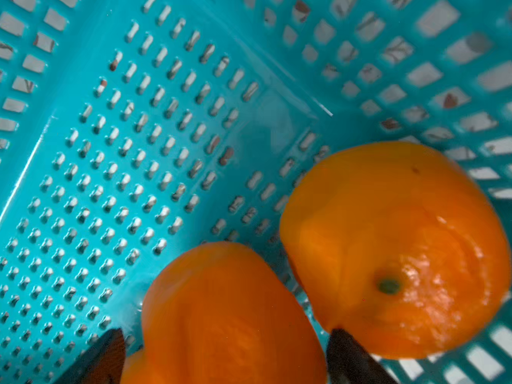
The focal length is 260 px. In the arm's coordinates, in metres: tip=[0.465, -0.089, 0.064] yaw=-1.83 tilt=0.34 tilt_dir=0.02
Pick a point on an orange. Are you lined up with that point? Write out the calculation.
Orange: pixel (233, 349)
Going straight down, the gripper lands at: (230, 345)
Gap right in the picture ≈ 0.002 m
Gap up in the picture ≈ 0.007 m
Picture right, in the arm's axes = (cos(yaw), sin(yaw)) = (cos(-1.83), sin(-1.83)) = (-0.256, -0.967)
Picture up, in the arm's axes = (-sin(yaw), cos(yaw)) = (0.967, -0.256)
Move = gap right · picture right + gap up · picture up = 0.002 · (-0.256, -0.967) + 0.007 · (0.967, -0.256) = (0.006, -0.004) m
New position = tip + move = (0.465, -0.089) + (0.006, -0.004) = (0.471, -0.093) m
Length of the move = √(0.006² + (-0.004)²) = 0.007 m
Lined up (within 0.02 m)? 0.007 < 0.02, so yes
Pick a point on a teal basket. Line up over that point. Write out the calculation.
Teal basket: pixel (106, 119)
Going straight down, the gripper lands at: (230, 345)
Gap right in the picture ≈ -0.070 m
Gap up in the picture ≈ 0.083 m
Picture right, in the arm's axes = (cos(yaw), sin(yaw)) = (cos(-1.83), sin(-1.83)) = (-0.256, -0.967)
Picture up, in the arm's axes = (-sin(yaw), cos(yaw)) = (0.967, -0.256)
Move = gap right · picture right + gap up · picture up = -0.070 · (-0.256, -0.967) + 0.083 · (0.967, -0.256) = (0.098, 0.046) m
New position = tip + move = (0.465, -0.089) + (0.098, 0.046) = (0.563, -0.043) m
Length of the move = √(0.098² + 0.046²) = 0.108 m
Lined up to begin with (within 0.02 m)? 0.108 ≥ 0.02, so no
